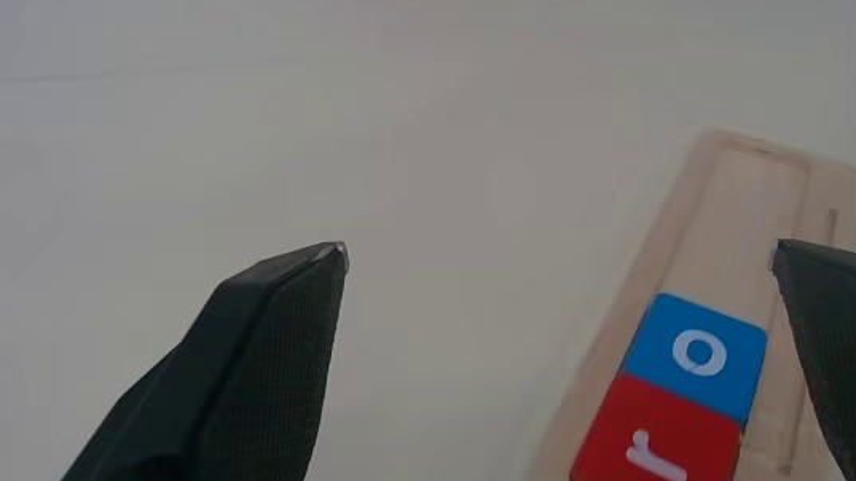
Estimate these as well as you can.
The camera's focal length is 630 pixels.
Find the true width of the blue block at [695, 352]. Roughly is fine. -> about 3 cm
Measure the straight-line distance from the wooden tray at [745, 193] to the blue block at [695, 352]. Roughly is fine. -> about 9 cm
i need the depth for the blue block at [695, 352]
Roughly is fine. -> about 17 cm
